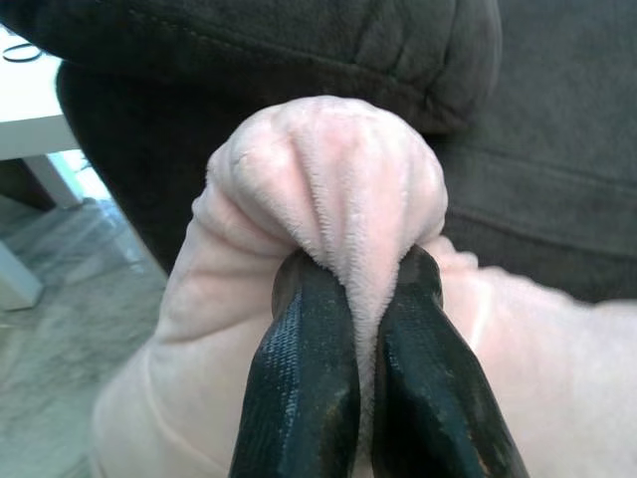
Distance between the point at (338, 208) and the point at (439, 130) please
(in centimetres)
13.9 cm
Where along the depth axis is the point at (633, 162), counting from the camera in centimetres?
22.4 cm
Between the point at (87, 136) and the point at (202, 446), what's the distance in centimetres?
20.5 cm
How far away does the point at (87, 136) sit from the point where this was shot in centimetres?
24.3 cm
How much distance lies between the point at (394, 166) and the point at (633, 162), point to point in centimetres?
21.7 cm
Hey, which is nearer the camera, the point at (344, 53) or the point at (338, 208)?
the point at (338, 208)
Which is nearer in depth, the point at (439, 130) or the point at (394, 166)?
the point at (394, 166)
